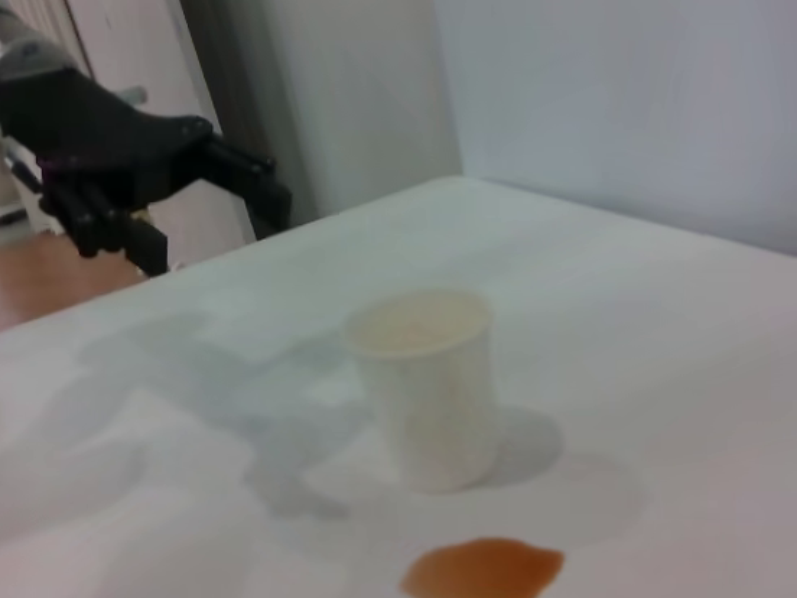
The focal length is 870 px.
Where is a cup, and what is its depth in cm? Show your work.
Location: (413, 384)
Edge pixels: (405, 295), (478, 479)
Size in the image = sqrt((478 - 405)^2 + (479 - 295)^2) = 198 px
Physical size ≈ 9.5 cm
Distance from the camera = focal length * physical size / size in the image = 870 * 9.5 / 198 = 41.7 cm
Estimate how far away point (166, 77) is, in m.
1.837
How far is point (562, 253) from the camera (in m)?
0.644
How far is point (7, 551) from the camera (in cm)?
44.5
